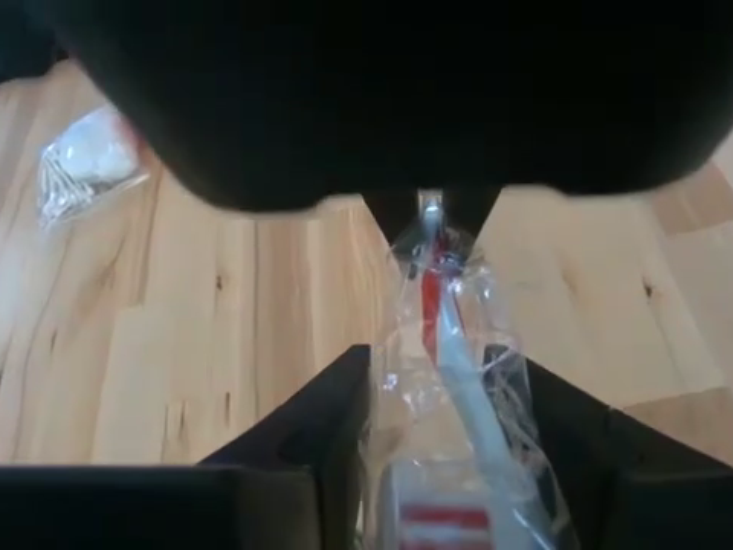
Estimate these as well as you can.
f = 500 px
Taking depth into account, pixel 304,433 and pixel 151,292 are 280 mm apart.
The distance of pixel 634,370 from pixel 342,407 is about 180 mm.
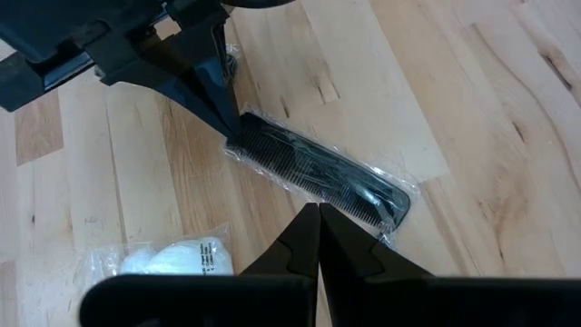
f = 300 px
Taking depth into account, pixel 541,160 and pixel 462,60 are 75 mm apart.
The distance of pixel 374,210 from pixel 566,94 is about 130 mm.
